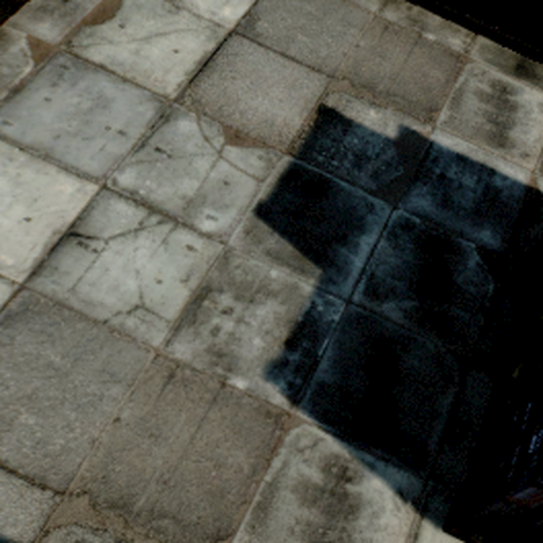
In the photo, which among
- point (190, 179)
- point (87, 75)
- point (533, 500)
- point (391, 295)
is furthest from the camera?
point (87, 75)

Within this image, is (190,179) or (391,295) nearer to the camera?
(391,295)

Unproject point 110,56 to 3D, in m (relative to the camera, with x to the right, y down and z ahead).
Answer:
(-2.54, -3.46, 11.31)

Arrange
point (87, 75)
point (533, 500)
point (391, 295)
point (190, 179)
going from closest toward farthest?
1. point (533, 500)
2. point (391, 295)
3. point (190, 179)
4. point (87, 75)

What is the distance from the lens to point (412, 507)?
7962mm

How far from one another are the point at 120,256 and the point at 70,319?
113cm

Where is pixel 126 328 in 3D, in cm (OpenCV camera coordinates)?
(-184, 76, 887)

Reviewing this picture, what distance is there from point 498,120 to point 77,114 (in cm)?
711

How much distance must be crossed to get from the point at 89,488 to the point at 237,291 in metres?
3.15

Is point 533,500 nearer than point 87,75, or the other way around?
point 533,500

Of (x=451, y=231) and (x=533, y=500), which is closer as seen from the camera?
(x=533, y=500)

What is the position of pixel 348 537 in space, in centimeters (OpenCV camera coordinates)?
(95, 322, 771)

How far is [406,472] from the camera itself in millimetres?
8184

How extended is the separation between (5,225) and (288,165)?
4.15 meters

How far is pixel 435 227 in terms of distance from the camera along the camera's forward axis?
10249 mm

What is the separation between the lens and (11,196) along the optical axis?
31.9 feet

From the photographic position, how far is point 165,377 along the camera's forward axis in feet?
28.1

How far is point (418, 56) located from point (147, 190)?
5.79 metres

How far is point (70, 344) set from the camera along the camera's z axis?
868cm

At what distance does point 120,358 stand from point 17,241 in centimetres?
223

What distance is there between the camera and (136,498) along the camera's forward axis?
7768mm

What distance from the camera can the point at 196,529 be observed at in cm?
764

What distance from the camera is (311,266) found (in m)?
9.64
